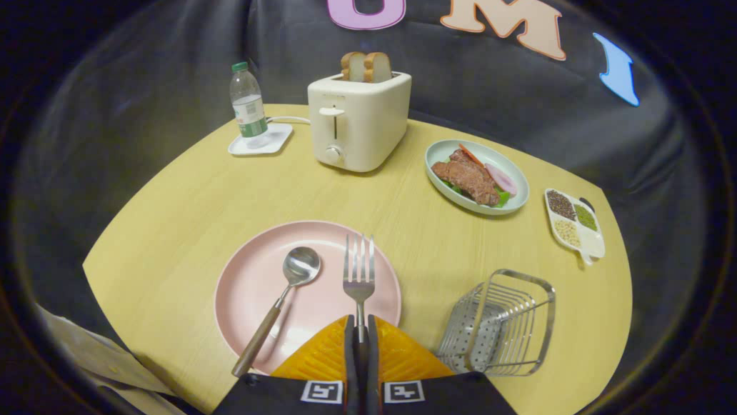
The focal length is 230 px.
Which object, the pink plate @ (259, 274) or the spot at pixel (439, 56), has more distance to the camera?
the spot at pixel (439, 56)
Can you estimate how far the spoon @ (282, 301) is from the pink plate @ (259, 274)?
0.054 m
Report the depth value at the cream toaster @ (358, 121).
0.317 m
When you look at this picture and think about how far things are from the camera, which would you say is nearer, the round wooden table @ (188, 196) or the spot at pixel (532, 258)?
the spot at pixel (532, 258)
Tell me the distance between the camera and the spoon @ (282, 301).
0.222 m
